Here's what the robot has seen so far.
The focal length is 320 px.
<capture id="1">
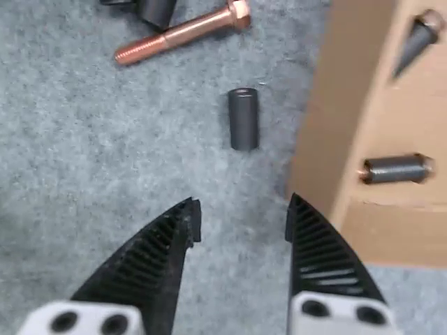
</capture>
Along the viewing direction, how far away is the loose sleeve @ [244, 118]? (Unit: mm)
It's roughly 186 mm from the lens.
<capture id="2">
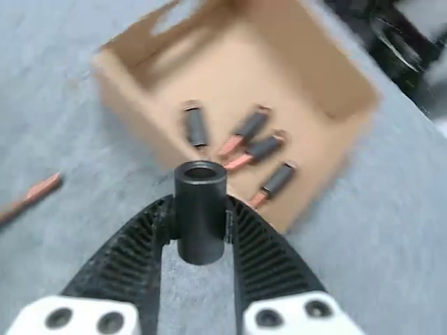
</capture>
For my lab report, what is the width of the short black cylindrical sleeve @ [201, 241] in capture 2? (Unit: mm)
roughly 21 mm
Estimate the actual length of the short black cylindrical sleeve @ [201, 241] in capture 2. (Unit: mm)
close to 43 mm
